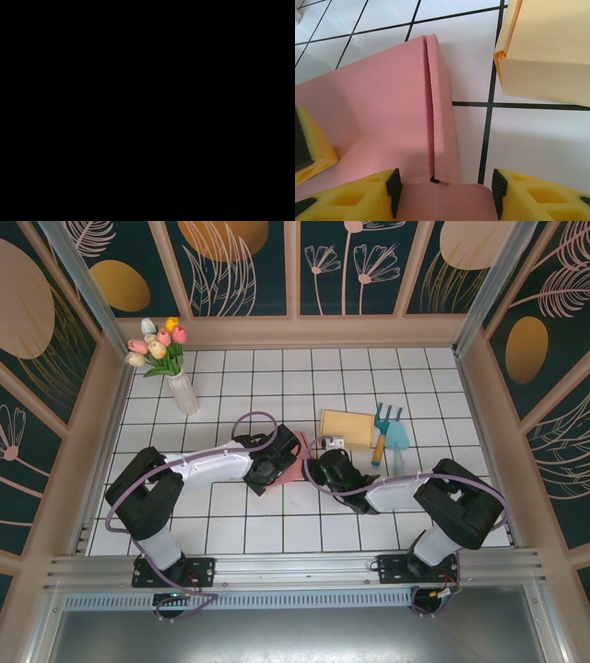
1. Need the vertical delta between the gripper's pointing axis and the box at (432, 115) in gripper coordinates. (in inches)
up: 0.9
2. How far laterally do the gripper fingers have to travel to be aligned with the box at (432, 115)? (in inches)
left: 0.3
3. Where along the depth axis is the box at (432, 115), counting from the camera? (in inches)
4.1
